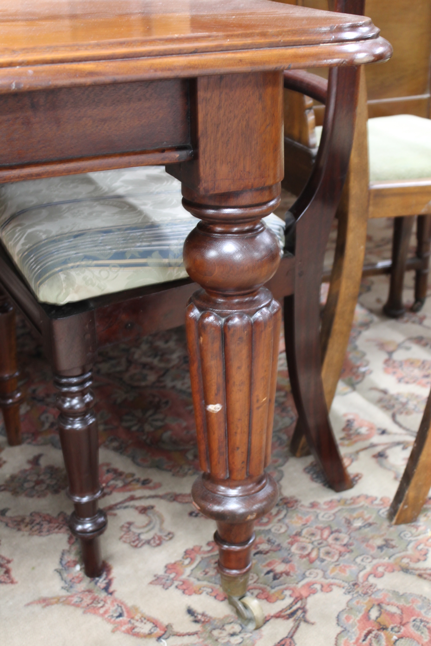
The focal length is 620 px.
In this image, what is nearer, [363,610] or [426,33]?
[363,610]

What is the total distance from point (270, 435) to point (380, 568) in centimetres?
39

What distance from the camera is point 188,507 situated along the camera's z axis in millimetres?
1209

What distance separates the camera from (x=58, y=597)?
1.01 meters

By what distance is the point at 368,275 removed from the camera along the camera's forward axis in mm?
1947

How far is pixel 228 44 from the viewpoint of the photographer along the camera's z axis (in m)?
0.56

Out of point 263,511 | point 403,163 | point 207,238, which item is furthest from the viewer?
point 403,163

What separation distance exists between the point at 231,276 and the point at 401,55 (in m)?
0.96

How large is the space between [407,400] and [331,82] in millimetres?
868

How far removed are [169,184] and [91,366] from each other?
36 centimetres

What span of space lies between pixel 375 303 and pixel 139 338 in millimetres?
800

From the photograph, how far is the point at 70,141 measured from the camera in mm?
582

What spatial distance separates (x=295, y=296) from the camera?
1.05m

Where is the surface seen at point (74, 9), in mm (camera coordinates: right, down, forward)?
(-187, -417, 827)

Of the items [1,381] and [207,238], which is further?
[1,381]

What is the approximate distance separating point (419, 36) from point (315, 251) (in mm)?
675

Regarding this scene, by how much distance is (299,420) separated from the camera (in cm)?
123

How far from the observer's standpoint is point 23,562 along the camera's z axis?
1.08m

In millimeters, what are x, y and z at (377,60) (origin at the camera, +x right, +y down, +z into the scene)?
(160, -261, 619)

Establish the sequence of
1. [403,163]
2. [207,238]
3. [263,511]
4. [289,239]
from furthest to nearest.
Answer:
[403,163] → [289,239] → [263,511] → [207,238]

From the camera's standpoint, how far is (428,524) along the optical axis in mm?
1155

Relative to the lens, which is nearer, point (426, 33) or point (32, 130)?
point (32, 130)

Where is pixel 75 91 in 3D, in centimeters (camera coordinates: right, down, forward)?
(-13, -21, 56)
